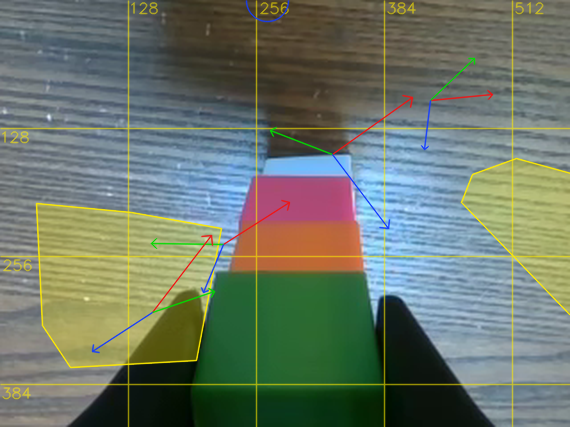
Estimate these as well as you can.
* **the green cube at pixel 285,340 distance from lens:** 0.082 m
